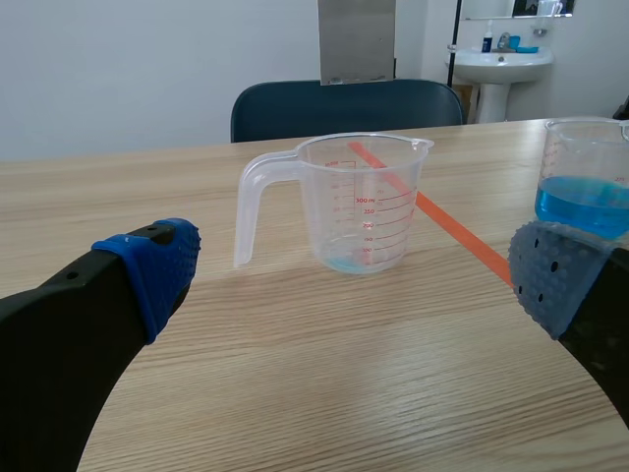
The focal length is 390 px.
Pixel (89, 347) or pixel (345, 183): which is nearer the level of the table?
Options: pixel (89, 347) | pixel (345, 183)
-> pixel (345, 183)
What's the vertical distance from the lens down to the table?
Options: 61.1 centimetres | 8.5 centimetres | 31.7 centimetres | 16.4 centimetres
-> 16.4 centimetres
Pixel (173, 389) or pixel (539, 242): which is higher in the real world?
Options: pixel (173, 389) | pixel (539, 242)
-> pixel (539, 242)
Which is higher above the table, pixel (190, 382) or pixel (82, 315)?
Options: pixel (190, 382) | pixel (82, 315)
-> pixel (82, 315)
